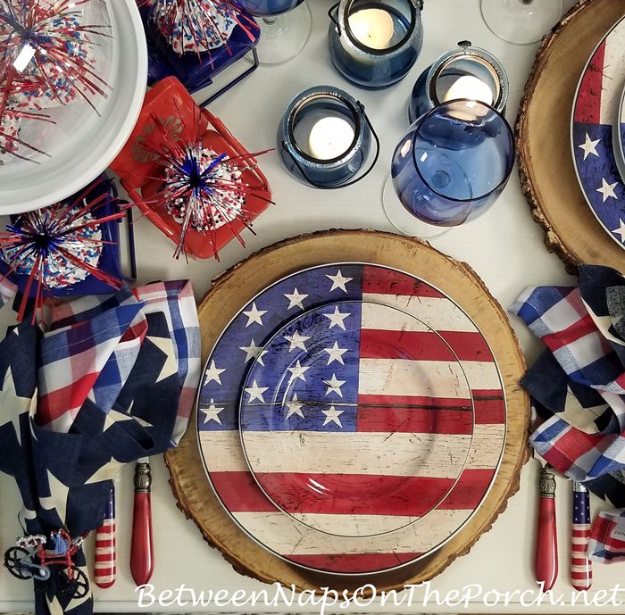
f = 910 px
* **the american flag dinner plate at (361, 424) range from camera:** 80 cm
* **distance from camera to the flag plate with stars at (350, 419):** 80 cm
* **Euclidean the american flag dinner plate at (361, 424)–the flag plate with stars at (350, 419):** 1 cm
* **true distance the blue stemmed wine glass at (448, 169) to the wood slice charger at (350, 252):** 11 cm
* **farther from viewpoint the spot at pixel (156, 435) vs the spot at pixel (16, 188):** the spot at pixel (156, 435)
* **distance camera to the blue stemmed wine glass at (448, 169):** 78 cm
